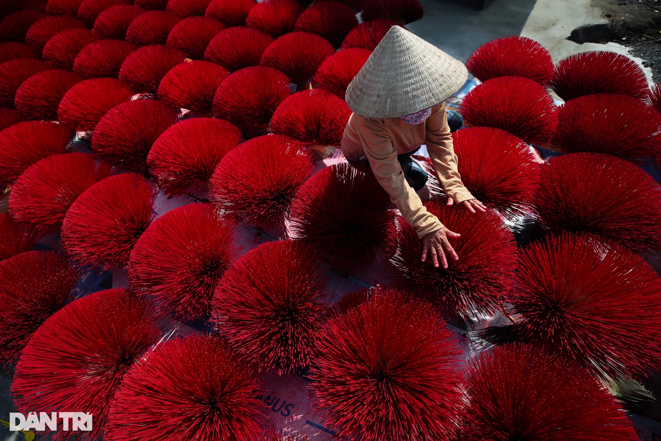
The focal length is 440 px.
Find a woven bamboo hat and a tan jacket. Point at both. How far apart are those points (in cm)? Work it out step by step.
Woven bamboo hat: pixel (404, 77), depth: about 142.4 cm
Tan jacket: pixel (400, 143), depth: about 179.0 cm
Difference across the image: about 15.8 cm
Depth difference = 179.0 - 142.4 = 36.6 cm
Distance = sqrt(difference across the image^2 + depth difference^2) = sqrt(15.8^2 + 36.6^2) = 39.9 cm
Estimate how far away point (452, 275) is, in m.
1.591
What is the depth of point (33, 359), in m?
1.650
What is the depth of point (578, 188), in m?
1.729
